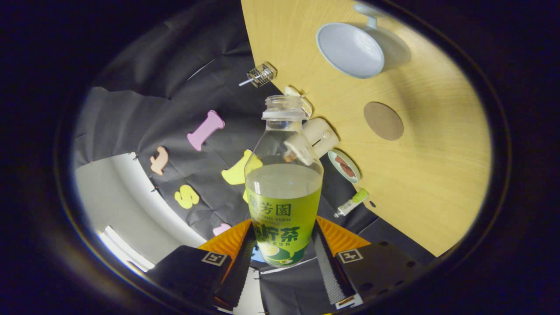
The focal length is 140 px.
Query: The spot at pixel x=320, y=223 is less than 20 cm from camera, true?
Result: yep
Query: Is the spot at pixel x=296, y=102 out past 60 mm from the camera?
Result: yep
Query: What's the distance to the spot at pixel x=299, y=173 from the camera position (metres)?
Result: 0.093 m
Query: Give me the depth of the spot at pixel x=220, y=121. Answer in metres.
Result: 0.818 m
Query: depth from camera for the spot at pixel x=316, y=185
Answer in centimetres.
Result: 9.7 cm
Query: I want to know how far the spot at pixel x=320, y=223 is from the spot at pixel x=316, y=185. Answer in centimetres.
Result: 5.3 cm
